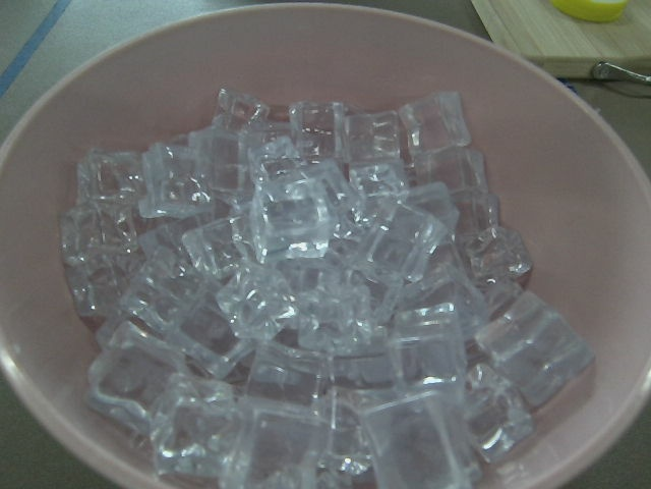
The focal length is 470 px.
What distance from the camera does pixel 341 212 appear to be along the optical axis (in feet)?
0.62

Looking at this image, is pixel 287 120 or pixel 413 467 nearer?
pixel 413 467

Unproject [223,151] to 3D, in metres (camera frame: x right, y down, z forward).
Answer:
(-0.044, -0.041, 0.201)

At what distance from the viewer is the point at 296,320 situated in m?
0.17

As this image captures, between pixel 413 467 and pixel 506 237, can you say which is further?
pixel 506 237

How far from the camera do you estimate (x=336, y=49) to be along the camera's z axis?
21.3 centimetres

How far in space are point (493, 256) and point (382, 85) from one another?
0.305 ft

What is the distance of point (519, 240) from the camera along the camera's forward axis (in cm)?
19.9

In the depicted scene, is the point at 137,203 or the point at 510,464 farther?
the point at 137,203

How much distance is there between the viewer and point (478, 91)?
208mm

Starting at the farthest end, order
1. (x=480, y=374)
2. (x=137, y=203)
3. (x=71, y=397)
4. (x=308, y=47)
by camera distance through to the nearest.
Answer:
(x=308, y=47)
(x=137, y=203)
(x=480, y=374)
(x=71, y=397)

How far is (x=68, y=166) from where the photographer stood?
173 millimetres

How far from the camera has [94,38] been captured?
35.9cm

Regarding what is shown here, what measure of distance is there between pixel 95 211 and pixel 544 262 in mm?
174

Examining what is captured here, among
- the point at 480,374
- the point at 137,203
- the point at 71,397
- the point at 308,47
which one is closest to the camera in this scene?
the point at 71,397

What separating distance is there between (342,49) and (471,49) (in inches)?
2.21

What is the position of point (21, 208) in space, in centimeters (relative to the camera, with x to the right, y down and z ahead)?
(-9.6, -1.2, 14.9)

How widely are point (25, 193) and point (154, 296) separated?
0.05 meters

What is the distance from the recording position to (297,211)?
181 millimetres

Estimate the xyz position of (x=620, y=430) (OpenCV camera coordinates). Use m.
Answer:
(0.066, 0.041, 0.105)

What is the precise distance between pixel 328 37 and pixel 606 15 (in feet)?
0.99

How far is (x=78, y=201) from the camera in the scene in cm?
17.3

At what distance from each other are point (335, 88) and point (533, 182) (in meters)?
0.10
